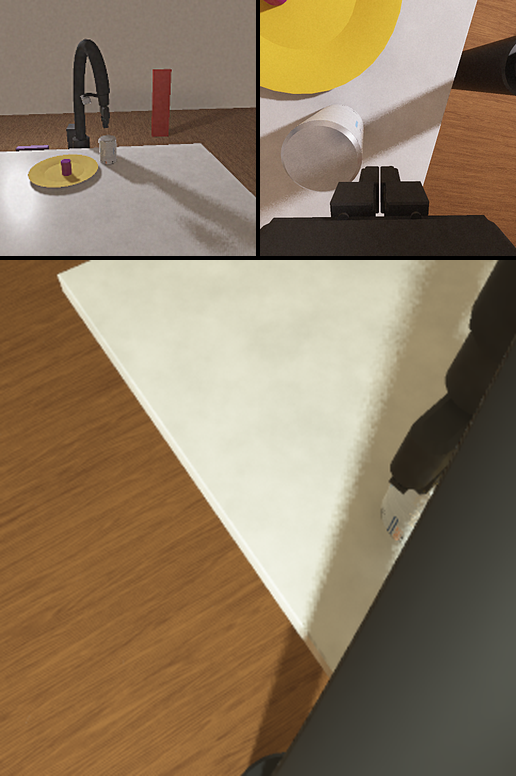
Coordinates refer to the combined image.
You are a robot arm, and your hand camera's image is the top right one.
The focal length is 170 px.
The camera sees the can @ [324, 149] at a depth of 15 cm.
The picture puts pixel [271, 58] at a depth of 22 cm.
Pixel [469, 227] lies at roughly 7 cm from the camera.
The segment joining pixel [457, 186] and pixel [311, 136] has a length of 153 cm.
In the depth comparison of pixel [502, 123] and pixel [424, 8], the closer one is pixel [424, 8].
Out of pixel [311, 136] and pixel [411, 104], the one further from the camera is pixel [411, 104].
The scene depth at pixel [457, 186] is 145 cm.
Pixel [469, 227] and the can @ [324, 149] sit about 12 cm from each other.
